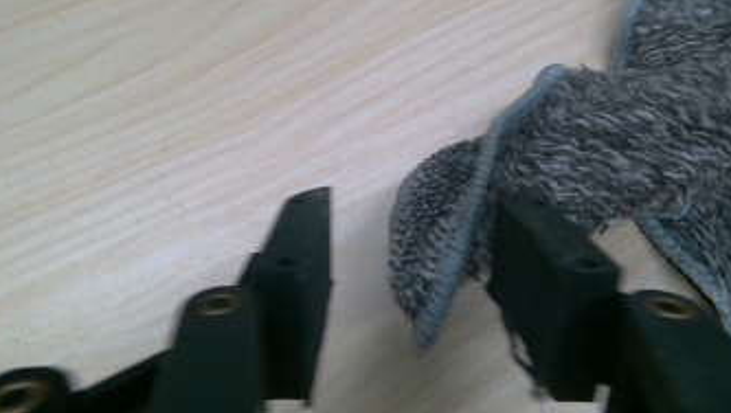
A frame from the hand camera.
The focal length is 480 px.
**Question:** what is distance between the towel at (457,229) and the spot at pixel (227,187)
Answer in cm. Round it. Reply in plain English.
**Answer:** A string stretched from the towel at (457,229) to the spot at pixel (227,187) would measure 9 centimetres.

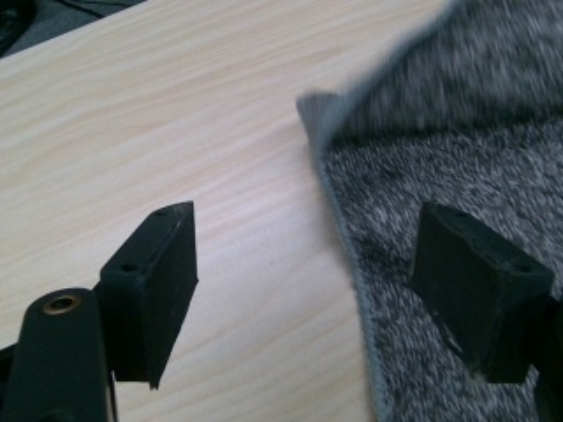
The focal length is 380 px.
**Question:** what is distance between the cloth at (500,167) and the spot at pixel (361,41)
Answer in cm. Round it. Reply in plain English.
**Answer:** A string stretched from the cloth at (500,167) to the spot at pixel (361,41) would measure 11 centimetres.

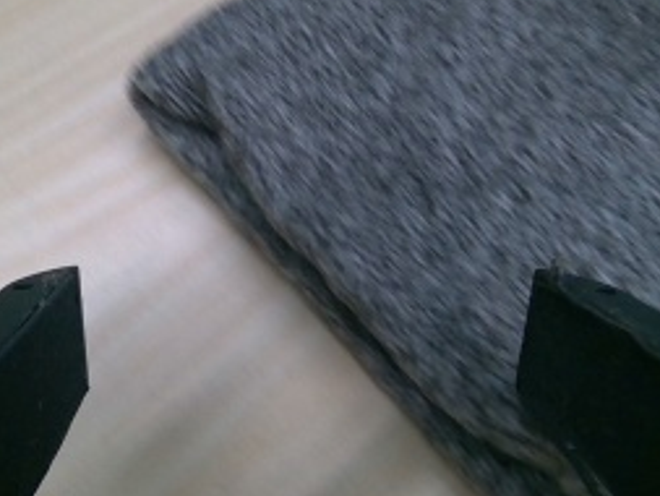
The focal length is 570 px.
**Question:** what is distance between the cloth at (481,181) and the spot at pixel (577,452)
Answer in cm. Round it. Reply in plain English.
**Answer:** A string stretched from the cloth at (481,181) to the spot at pixel (577,452) would measure 7 centimetres.

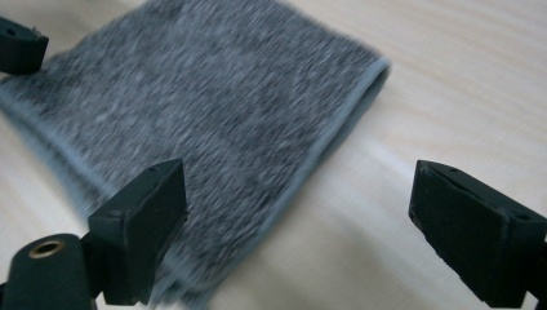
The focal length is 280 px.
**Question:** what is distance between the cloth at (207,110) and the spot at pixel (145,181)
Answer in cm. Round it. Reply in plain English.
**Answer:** A string stretched from the cloth at (207,110) to the spot at pixel (145,181) would measure 6 centimetres.

